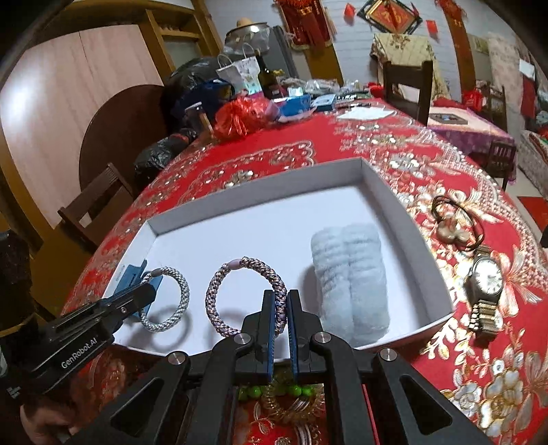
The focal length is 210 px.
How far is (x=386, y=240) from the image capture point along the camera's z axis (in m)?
0.173

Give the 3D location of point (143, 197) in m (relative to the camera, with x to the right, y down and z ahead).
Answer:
(-0.404, -0.088, 0.567)

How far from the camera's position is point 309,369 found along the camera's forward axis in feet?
0.199

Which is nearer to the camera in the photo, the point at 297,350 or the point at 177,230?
the point at 297,350

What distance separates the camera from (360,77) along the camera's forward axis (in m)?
2.005

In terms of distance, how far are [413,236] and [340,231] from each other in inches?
2.43

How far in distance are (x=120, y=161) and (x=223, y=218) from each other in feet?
3.313

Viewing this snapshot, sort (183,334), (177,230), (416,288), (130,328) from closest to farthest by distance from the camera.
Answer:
1. (416,288)
2. (183,334)
3. (130,328)
4. (177,230)

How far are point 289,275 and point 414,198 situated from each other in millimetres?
170

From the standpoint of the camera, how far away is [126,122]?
3.066 feet

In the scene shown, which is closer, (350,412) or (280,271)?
(350,412)

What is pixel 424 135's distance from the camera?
12.97 inches

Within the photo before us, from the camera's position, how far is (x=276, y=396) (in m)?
0.101

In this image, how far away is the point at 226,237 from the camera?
250 millimetres

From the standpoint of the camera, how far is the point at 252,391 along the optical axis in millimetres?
105

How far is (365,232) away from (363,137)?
325 mm

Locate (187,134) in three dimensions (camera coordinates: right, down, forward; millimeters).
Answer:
(-485, -513, 1060)

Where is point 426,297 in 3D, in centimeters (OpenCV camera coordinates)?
(10.9, 5.0, 11.5)

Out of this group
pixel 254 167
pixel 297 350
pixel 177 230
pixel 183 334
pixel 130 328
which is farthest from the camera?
pixel 254 167

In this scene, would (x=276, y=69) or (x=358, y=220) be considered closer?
(x=358, y=220)

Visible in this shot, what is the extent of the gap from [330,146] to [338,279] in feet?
1.065

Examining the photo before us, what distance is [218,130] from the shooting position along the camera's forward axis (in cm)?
68.1

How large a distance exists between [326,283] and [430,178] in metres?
0.223
